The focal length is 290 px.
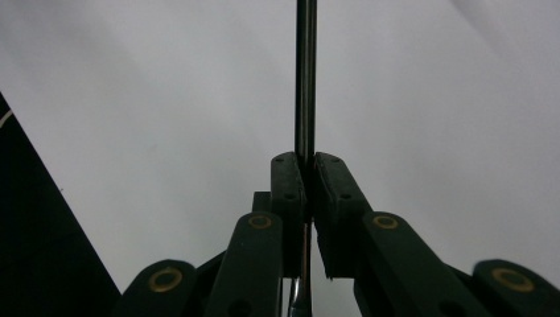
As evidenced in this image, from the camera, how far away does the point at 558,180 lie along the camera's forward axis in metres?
0.175

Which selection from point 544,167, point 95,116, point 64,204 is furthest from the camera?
point 64,204

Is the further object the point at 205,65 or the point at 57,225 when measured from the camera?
the point at 57,225

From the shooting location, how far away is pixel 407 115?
0.186 m

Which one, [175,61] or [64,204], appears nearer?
[175,61]

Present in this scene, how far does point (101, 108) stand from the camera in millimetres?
203

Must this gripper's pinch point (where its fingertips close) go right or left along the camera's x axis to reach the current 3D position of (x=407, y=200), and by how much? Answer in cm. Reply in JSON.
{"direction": "right", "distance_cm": 7.2}

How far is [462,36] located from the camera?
187 millimetres

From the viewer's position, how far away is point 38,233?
0.229 metres

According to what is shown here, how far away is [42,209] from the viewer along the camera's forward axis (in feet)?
0.766

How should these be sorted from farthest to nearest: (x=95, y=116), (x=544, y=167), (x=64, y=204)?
(x=64, y=204)
(x=95, y=116)
(x=544, y=167)

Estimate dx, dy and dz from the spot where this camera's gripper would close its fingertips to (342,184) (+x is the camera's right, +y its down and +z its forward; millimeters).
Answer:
(9, 1, -32)

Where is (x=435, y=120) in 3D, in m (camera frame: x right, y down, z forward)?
(0.100, -0.024, 0.184)

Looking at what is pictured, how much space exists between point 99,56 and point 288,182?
20.0cm

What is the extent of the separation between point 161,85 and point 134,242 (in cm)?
10.9

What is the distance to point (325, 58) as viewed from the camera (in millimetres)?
193

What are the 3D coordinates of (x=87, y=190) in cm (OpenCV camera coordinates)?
(-13.3, 2.3, 19.8)

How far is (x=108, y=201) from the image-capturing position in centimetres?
19.6

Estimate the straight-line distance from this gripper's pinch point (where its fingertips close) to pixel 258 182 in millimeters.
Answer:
81

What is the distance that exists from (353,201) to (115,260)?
7.28 inches

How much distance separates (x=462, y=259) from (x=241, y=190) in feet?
0.476

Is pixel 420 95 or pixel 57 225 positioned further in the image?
pixel 57 225

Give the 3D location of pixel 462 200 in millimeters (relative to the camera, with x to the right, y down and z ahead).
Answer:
(115, 26, 179)

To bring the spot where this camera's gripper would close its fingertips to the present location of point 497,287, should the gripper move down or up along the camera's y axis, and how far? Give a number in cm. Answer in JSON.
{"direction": "down", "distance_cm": 1.7}

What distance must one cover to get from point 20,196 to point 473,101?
0.347 metres

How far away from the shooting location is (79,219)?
0.197 m

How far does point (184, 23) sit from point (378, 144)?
159 millimetres
